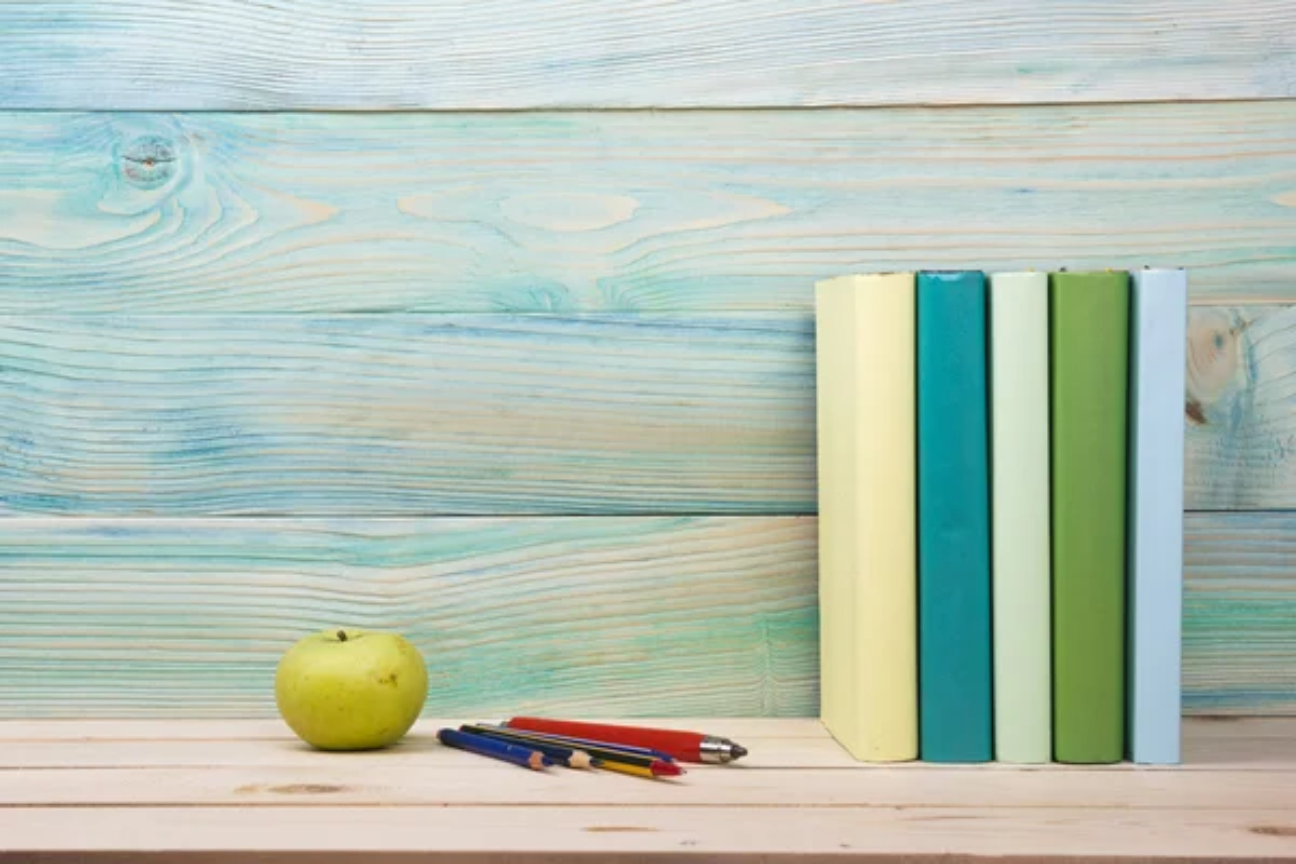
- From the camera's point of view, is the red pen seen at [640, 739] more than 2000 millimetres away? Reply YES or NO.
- NO
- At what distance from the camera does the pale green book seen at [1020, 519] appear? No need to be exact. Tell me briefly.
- It's about 1050 millimetres away.
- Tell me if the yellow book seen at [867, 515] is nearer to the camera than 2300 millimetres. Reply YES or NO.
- YES
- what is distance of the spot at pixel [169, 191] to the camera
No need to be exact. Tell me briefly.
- The camera is 1175 millimetres from the spot at pixel [169, 191].
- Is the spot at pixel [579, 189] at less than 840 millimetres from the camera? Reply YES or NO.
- NO
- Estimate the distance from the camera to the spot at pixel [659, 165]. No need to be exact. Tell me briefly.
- That's 1172 millimetres.
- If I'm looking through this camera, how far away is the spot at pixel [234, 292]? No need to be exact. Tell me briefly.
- The camera is 1173 millimetres from the spot at pixel [234, 292].
